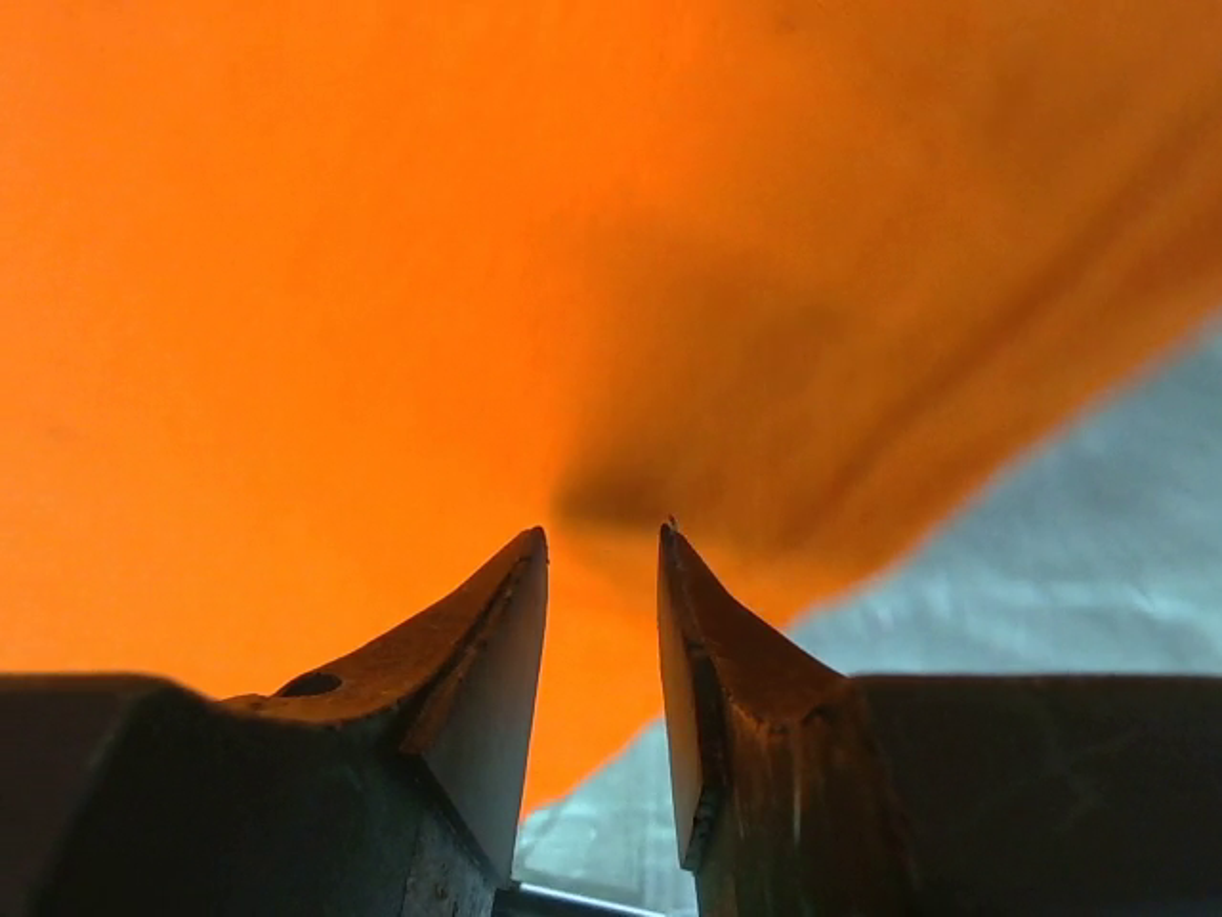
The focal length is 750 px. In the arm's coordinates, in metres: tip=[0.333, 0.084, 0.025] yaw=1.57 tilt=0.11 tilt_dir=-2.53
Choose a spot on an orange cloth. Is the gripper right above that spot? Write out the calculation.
Orange cloth: pixel (379, 287)
Going straight down, the gripper lands at: (604, 509)
Error right in the image ~ -0.034 m
Error up in the image ~ 0.053 m
Image right, in the arm's axes = (cos(yaw), sin(yaw)) = (cos(1.57), sin(1.57)) = (0.001, 1.000)
Image up, in the arm's axes = (-sin(yaw), cos(yaw)) = (-1.000, 0.001)
Move = error right * image right + error up * image up = -0.034 * (0.001, 1.000) + 0.053 * (-1.000, 0.001) = (-0.053, -0.034) m
Target = tip + move = (0.333, 0.084) + (-0.053, -0.034) = (0.280, 0.050) m
Distance to move = sqrt((-0.053)**2 + (-0.034)**2) = 0.063 m
Lined up (within 0.02 m)? 0.063 >= 0.02, so no
